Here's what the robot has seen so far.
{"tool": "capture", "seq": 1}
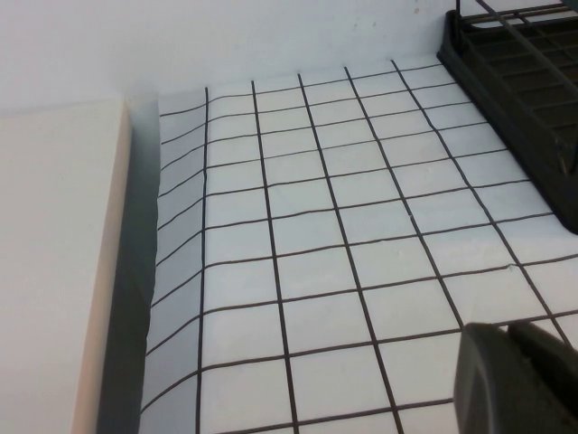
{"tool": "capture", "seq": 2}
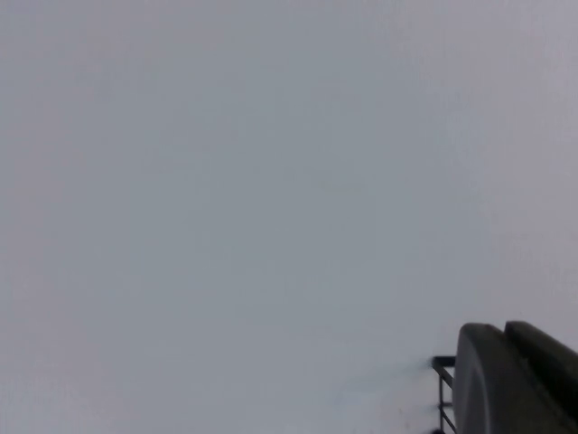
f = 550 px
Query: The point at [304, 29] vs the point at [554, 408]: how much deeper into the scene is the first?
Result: Approx. 47.7cm
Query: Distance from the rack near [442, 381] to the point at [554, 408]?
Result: Approx. 60.6cm
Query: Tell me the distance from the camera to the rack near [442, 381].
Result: Approx. 65.0cm
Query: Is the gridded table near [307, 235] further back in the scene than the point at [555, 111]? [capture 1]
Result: No
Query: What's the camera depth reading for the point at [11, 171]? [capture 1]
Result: Approx. 50.0cm
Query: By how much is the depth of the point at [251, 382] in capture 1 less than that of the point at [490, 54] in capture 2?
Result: 27.8cm
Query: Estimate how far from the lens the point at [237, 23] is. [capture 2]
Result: Approx. 55.3cm
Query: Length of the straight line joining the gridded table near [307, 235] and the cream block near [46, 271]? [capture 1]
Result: Approx. 18.6cm
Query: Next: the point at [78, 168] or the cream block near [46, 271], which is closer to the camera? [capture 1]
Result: The cream block near [46, 271]
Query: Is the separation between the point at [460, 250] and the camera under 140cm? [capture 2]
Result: Yes
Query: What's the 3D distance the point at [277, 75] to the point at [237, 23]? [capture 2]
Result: Approx. 6.4cm
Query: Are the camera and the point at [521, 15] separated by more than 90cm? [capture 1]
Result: No
